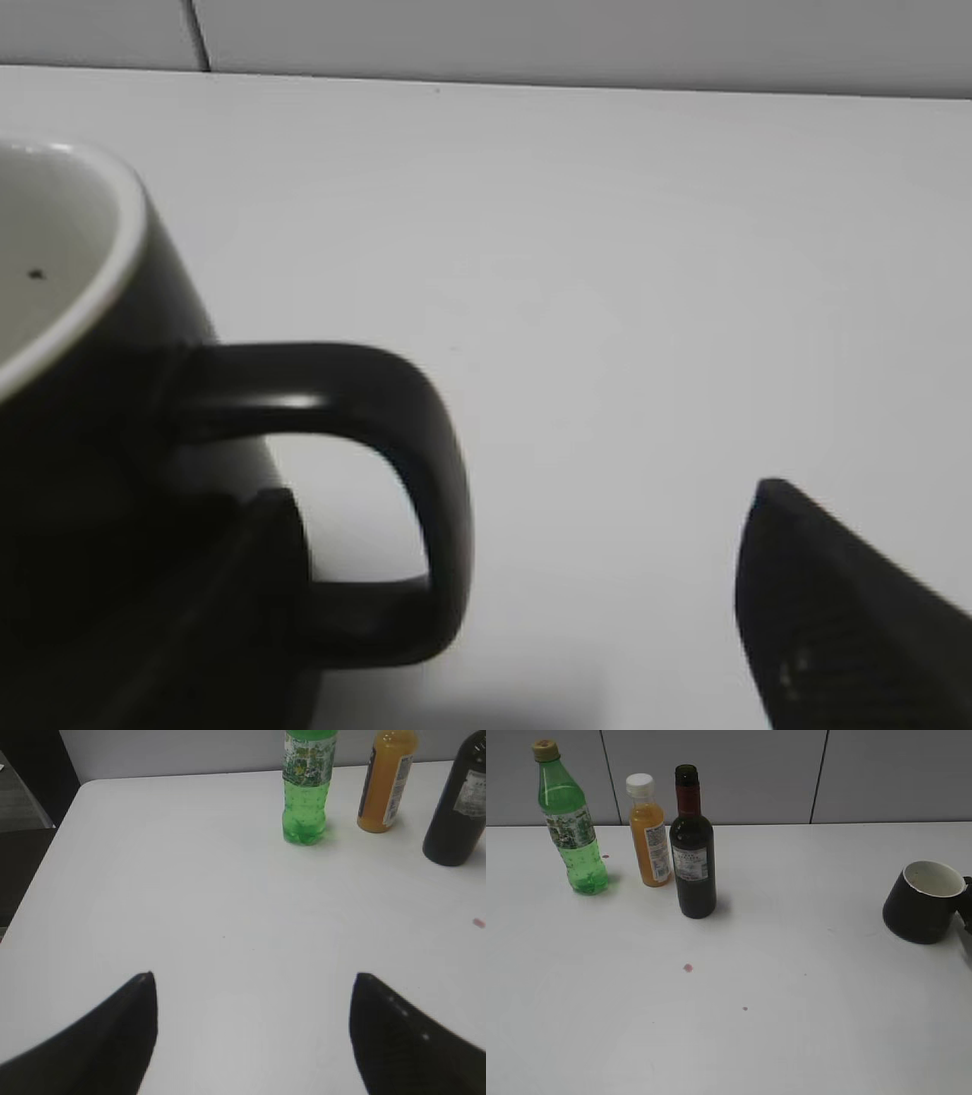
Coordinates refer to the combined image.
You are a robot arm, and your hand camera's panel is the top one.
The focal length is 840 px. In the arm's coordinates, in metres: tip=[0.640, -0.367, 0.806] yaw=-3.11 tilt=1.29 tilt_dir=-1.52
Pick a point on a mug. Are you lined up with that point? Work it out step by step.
Mug: at (84, 395)
Spot straight below the gripper: (540, 699)
Error right in the picture ≈ -0.039 m
Error up in the picture ≈ -0.014 m (as if seen from straight overhead; perspective puts the point's pixel above the landing spot)
Picture right, in the arm's axes = (cos(yaw), sin(yaw)) = (cos(-3.11), sin(-3.11)) = (-1.000, -0.032)
Picture up, in the arm's axes = (-sin(yaw), cos(yaw)) = (0.032, -1.000)
Move = error right * picture right + error up * picture up = -0.039 * (-1.000, -0.032) + (-0.014) * (0.032, -1.000) = (0.039, 0.015) m
New position = tip + move = (0.640, -0.367) + (0.039, 0.015) = (0.679, -0.352) m
Length of the move = sqrt(0.039^2 + 0.015^2) = 0.042 m
Lined up (within 0.02 m)? 0.042 >= 0.02, so no
